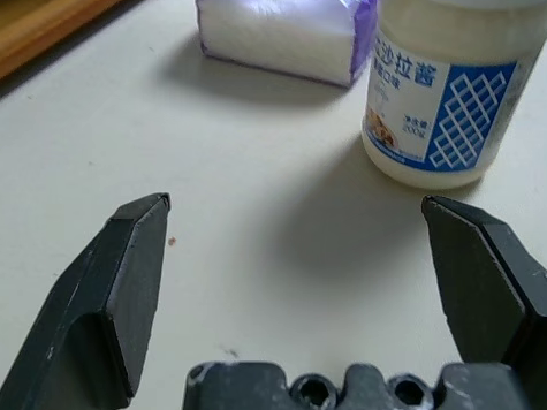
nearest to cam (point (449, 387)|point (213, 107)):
point (449, 387)
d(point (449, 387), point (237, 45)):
0.228 m
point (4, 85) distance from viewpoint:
0.267 m
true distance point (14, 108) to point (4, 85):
0.028 m
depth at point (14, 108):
0.252 m
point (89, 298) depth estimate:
0.068 m
